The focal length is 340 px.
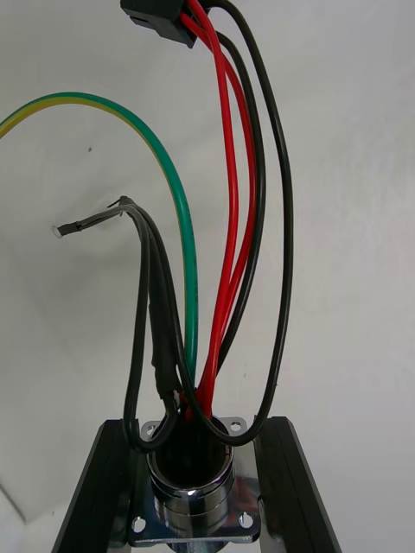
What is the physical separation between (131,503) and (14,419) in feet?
0.727

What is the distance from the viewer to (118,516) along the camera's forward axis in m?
0.076

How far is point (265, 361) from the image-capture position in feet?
0.713

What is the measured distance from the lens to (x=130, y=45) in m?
0.178

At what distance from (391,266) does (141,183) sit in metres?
0.150

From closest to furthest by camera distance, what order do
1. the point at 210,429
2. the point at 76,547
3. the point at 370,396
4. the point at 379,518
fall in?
1. the point at 76,547
2. the point at 210,429
3. the point at 370,396
4. the point at 379,518

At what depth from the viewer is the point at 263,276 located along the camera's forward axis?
202mm

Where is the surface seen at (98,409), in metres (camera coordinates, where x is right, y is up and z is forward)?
(-0.077, -0.097, 0.244)

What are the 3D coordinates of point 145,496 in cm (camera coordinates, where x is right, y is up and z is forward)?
(-1.5, -5.7, 8.6)

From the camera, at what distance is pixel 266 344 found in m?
0.214

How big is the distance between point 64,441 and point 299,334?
0.636ft

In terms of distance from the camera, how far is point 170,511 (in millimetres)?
82

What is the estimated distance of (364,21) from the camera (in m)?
0.162

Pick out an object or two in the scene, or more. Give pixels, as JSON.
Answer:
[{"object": "small black plug", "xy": [160, 17]}, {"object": "wire harness", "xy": [197, 389]}]

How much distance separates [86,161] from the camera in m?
0.198

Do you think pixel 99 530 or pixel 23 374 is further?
pixel 23 374

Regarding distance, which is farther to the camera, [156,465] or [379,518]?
[379,518]

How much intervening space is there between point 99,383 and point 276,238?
0.157 metres
